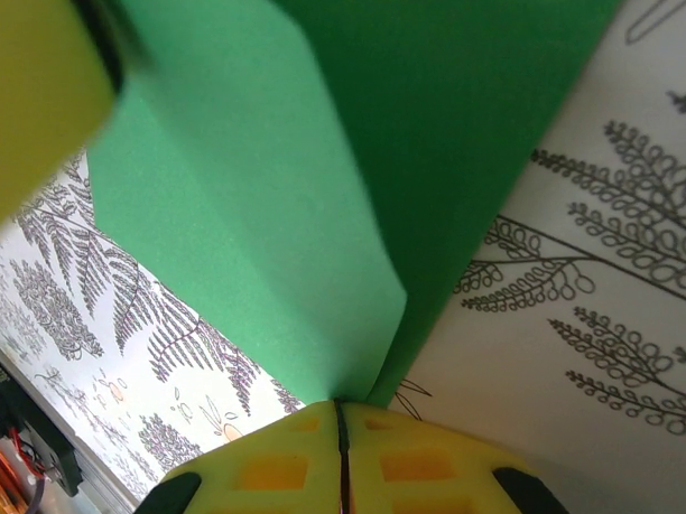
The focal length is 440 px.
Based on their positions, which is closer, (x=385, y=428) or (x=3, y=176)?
(x=3, y=176)

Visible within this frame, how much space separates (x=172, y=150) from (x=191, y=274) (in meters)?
0.030

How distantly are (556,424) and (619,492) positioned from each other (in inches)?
0.48

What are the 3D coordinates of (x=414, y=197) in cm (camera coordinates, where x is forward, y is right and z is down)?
(6.1, 1.0, -0.8)

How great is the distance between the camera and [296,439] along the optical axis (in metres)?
0.072

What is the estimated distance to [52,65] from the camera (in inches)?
1.50

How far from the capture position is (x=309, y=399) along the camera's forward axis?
0.314 ft

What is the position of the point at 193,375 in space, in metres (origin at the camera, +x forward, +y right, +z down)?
(0.129, -0.044, 0.035)

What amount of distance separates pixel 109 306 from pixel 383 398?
0.354 ft

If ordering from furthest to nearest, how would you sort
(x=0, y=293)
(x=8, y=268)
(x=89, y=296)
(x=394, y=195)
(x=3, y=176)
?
(x=0, y=293) → (x=8, y=268) → (x=89, y=296) → (x=394, y=195) → (x=3, y=176)

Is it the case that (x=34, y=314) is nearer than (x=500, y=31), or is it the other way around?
(x=500, y=31)

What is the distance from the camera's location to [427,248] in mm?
63

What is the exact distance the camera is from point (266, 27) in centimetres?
6.3

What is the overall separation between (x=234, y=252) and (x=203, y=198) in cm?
1.3

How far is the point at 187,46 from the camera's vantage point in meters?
0.073

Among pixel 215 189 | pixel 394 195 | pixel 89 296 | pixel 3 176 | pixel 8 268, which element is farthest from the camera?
pixel 8 268

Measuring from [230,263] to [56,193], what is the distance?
79mm

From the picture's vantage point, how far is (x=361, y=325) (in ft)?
0.255

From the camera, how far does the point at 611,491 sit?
0.204 feet

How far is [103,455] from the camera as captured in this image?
248 mm

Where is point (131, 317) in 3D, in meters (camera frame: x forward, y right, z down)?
(0.138, -0.067, 0.019)

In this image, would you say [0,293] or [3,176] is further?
[0,293]

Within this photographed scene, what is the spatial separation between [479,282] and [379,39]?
1.35 inches
